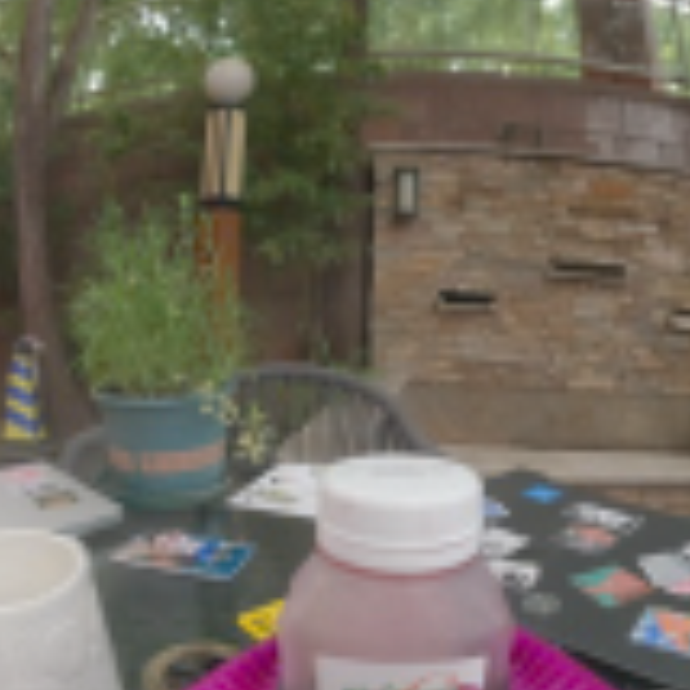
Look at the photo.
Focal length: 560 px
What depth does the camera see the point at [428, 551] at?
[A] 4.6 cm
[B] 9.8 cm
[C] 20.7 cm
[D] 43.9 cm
B
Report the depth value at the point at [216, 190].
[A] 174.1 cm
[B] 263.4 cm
B
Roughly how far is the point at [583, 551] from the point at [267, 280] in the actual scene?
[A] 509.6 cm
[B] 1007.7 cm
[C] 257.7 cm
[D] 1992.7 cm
C
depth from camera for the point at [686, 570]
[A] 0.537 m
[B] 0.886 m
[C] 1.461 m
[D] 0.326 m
D
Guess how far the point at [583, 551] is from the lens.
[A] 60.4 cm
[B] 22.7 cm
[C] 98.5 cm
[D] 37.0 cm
D
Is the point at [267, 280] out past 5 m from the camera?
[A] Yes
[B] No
B
